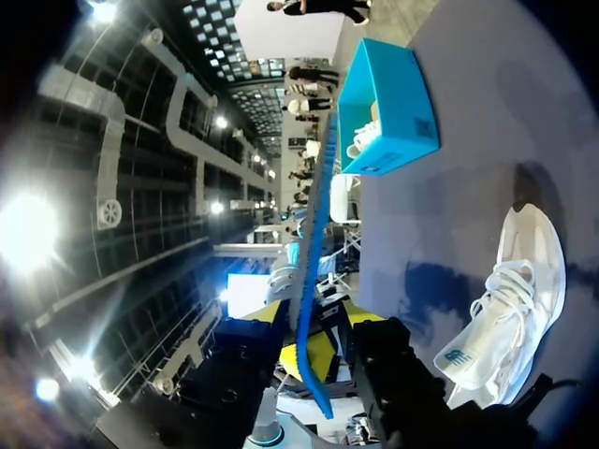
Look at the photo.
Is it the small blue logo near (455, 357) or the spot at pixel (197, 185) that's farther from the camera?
The spot at pixel (197, 185).
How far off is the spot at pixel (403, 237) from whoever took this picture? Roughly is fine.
~0.5 meters.
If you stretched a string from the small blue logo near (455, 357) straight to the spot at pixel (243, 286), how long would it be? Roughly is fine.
~2.0 meters.
